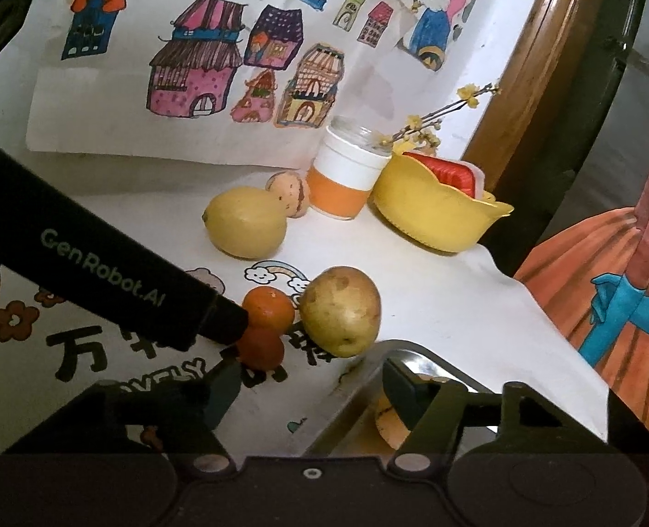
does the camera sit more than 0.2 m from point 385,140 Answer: yep
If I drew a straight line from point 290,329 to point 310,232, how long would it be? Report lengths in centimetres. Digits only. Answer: 14.8
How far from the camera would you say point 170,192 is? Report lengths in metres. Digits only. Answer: 0.300
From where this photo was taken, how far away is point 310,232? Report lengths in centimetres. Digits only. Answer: 34.8
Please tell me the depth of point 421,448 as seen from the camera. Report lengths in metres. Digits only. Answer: 0.059
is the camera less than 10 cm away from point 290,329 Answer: nope
